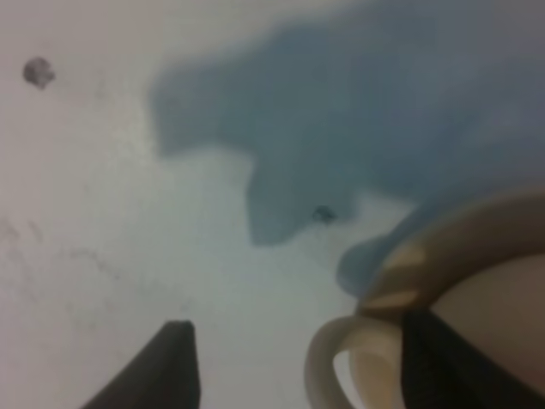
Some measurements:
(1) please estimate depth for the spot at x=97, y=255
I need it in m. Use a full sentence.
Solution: The spot at x=97, y=255 lies at roughly 0.165m from the camera.
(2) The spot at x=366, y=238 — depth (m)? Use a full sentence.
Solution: The depth of the spot at x=366, y=238 is 0.153m.
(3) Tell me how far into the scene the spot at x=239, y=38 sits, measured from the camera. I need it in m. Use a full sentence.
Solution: The distance between the lens and the spot at x=239, y=38 is 0.131m.
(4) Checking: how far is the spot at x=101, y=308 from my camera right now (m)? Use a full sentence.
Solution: From the viewpoint of this photo, the spot at x=101, y=308 is 0.174m away.
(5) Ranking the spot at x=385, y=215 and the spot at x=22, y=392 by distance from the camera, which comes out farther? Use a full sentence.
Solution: Depth comparison of the spot at x=385, y=215 and the spot at x=22, y=392: the farther is the spot at x=22, y=392.
